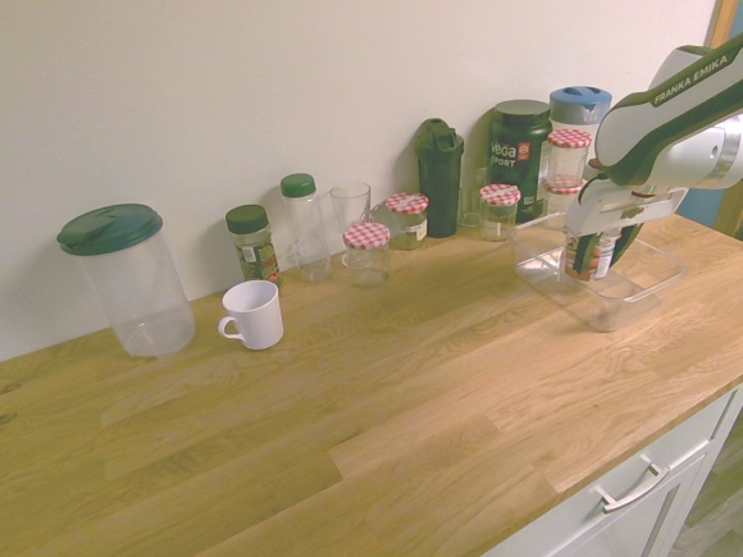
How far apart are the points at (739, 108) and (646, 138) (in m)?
0.093
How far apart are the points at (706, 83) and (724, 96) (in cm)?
2.6
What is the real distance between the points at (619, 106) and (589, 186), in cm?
14.0
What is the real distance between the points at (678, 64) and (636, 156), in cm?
15.2
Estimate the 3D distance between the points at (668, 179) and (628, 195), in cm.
14.4
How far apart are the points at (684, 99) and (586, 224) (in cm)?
25.7
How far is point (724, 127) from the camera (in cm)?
54.2
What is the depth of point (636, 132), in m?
0.532
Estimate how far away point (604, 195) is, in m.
0.689
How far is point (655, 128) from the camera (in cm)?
51.0
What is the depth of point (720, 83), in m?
0.440
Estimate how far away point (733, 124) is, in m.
0.543
